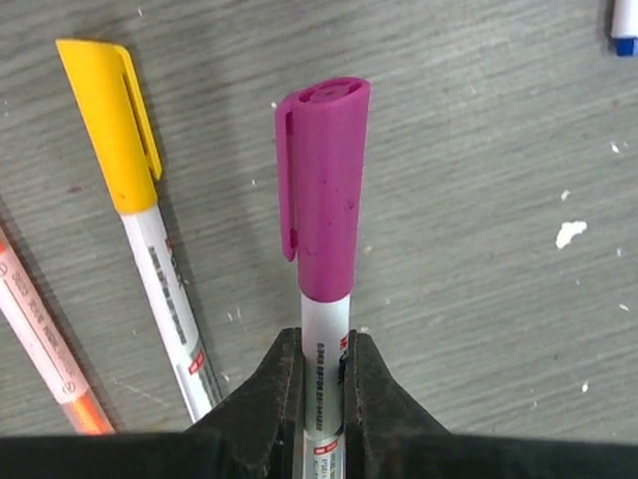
Input: What distance is there between the blue cap seen at 627,46 and the magenta cap seen at 322,118?
(1) 0.10 m (2) 0.06 m
Output: (1)
Input: From this vantage point, how far off is the white pen seen at 627,11?
(1) 0.14 m (2) 0.09 m
Output: (1)
Input: Can u tell how long the magenta cap seen at 322,118 is
(1) 0.04 m (2) 0.01 m (3) 0.02 m
Output: (1)
Input: Measure longest side of the yellow cap seen at 101,76.
(1) 0.02 m (2) 0.04 m
Output: (2)
